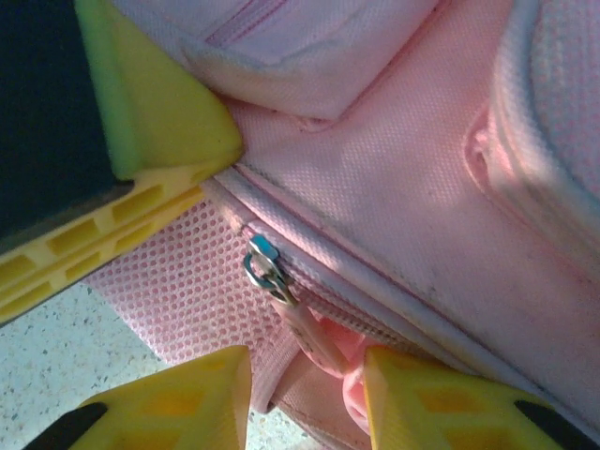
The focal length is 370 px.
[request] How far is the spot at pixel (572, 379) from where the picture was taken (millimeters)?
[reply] 74 mm.
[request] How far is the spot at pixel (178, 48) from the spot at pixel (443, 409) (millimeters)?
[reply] 97 mm.
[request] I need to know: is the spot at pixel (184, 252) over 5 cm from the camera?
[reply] Yes.
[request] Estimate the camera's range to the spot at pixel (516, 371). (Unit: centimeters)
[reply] 7 cm.
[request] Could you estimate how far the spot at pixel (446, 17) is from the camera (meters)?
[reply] 0.09 m.
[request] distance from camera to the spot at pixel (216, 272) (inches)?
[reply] 4 in.
